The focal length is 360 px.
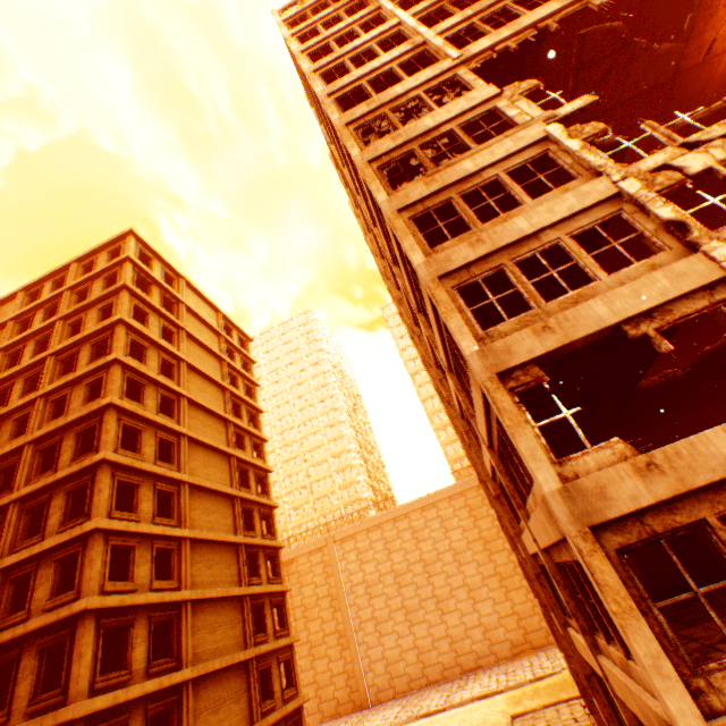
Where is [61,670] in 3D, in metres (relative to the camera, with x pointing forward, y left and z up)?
(24.50, 20.33, -20.79)

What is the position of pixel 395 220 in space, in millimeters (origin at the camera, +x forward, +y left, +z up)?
(10477, -933, 4109)

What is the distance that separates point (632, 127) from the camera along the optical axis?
59.4 feet

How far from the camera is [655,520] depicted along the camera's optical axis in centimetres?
557

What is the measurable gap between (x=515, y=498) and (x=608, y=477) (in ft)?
16.7

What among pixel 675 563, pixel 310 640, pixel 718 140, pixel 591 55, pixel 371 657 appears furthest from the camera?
pixel 310 640

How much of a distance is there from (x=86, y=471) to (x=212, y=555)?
8.35m

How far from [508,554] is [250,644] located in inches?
1329

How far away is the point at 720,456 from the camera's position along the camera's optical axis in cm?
558

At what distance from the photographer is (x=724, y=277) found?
22.5ft

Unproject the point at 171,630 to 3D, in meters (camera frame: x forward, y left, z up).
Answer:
(16.64, 8.76, -12.25)

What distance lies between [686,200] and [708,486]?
46.9 ft

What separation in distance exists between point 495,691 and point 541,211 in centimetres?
3883

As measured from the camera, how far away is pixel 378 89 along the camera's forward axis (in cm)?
1625

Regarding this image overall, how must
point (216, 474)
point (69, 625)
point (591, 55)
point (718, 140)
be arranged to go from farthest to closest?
point (216, 474) > point (591, 55) > point (69, 625) > point (718, 140)

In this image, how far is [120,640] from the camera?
17.8 m

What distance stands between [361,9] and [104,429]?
88.2 ft

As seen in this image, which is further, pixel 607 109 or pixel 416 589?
pixel 416 589

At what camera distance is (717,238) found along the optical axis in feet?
24.0

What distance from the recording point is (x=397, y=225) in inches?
408

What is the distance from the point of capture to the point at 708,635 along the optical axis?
291 inches

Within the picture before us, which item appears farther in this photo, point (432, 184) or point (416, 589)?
point (416, 589)
